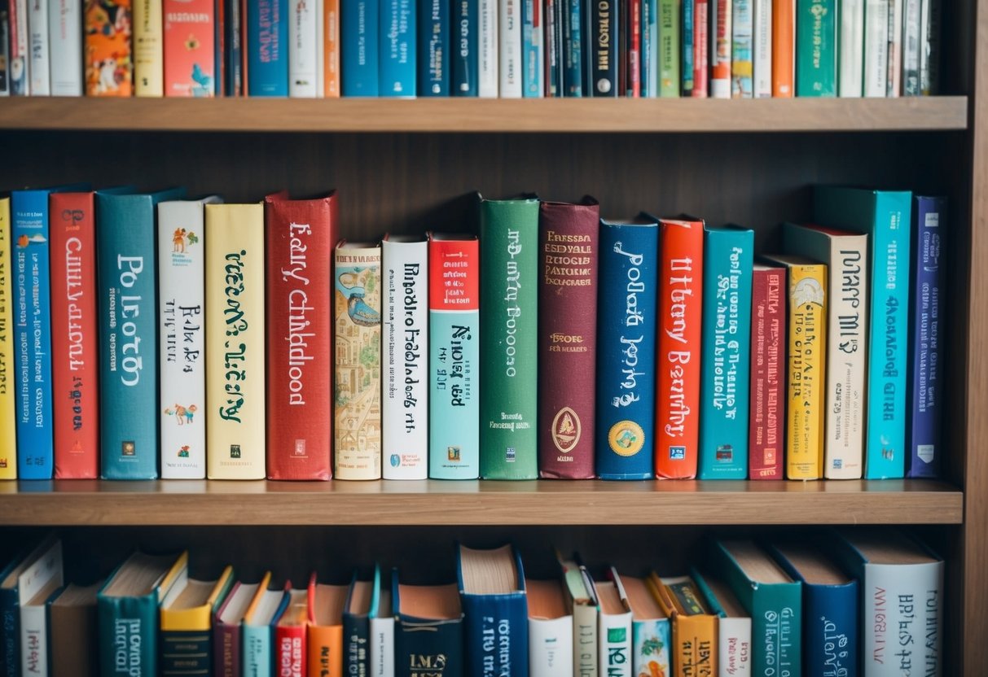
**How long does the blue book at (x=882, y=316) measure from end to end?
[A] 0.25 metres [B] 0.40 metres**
A

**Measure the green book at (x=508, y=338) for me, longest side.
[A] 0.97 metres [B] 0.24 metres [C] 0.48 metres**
B

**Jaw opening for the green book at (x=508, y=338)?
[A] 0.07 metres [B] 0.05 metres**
B

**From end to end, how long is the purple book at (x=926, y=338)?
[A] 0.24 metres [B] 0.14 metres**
A

